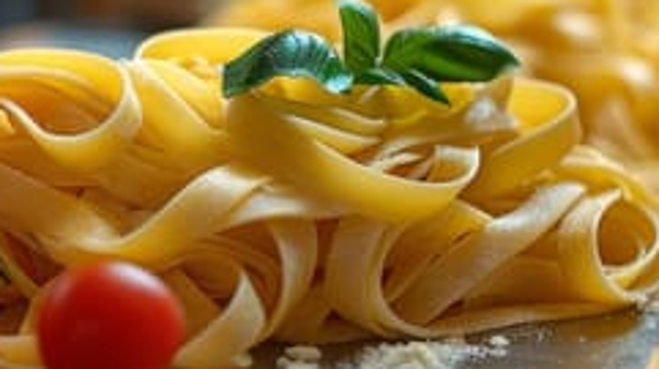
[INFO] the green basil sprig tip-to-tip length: 0.06 meters
